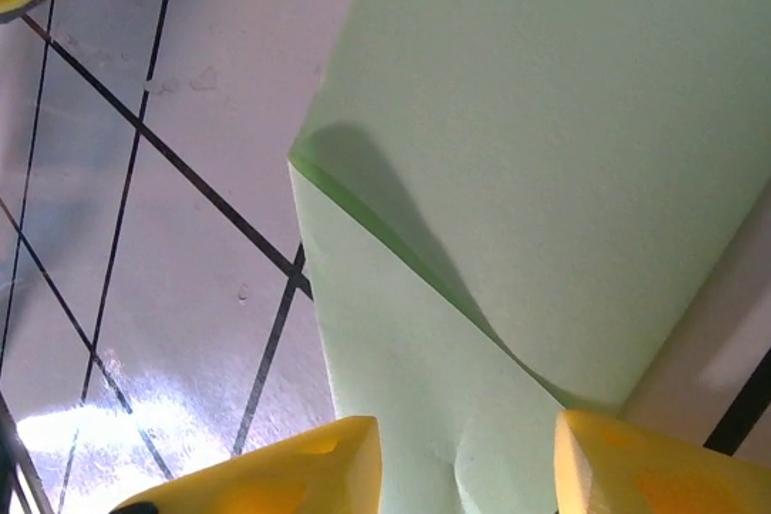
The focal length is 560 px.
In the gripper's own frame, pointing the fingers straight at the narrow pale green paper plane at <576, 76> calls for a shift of 1.9 centimeters to the right and 5.4 centimeters up.
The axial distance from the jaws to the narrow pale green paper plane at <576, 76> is 3.1 centimeters.
